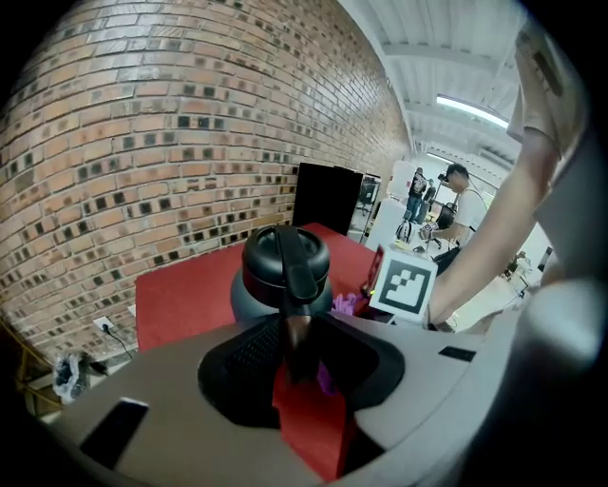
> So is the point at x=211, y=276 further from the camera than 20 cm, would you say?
yes
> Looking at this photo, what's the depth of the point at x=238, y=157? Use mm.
Looks like 574 mm.
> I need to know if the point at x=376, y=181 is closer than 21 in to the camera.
no
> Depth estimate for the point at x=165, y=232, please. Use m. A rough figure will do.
Roughly 0.48 m from the viewpoint.
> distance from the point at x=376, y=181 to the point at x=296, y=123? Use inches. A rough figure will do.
Estimated: 23 in.
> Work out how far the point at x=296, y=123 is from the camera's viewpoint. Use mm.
685 mm, roughly.
